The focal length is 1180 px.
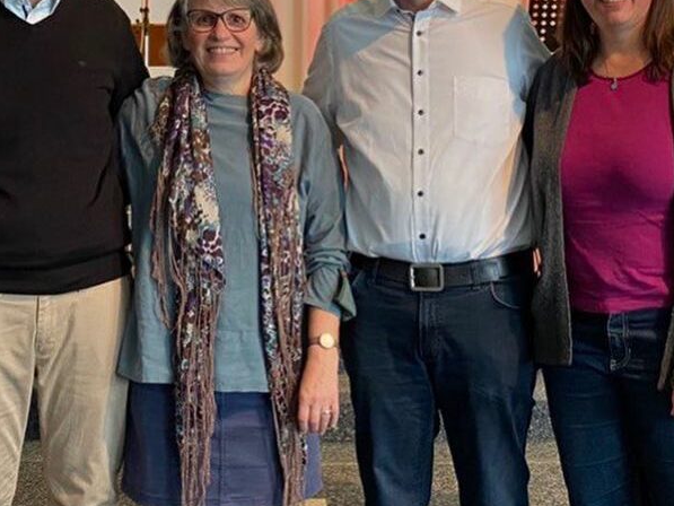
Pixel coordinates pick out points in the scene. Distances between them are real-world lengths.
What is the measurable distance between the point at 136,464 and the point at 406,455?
0.52 meters

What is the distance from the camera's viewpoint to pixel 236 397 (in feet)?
6.72

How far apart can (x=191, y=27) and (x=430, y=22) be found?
1.63ft

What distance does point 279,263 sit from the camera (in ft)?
6.60

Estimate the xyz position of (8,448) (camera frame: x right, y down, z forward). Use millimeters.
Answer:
(-568, 338, 2052)

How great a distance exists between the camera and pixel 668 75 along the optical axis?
2.01m

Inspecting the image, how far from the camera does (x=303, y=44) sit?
5.17m

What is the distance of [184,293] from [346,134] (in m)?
0.49

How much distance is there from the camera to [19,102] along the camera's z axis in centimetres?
197

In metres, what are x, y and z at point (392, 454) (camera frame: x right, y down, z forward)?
(0.10, 0.38, 2.25)

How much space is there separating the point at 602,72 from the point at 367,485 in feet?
2.92

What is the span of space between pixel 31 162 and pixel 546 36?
8.45 feet

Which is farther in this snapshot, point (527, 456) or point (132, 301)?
point (527, 456)

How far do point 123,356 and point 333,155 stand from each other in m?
0.52

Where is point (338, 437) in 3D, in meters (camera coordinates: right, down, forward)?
(0.00, 0.55, 3.52)

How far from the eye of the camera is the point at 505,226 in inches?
87.3

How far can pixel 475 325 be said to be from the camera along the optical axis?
7.14 ft

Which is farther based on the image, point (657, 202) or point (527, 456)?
point (527, 456)

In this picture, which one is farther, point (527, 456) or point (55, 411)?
point (527, 456)

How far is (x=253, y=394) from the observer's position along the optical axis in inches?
81.0

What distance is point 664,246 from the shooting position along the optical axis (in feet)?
6.65
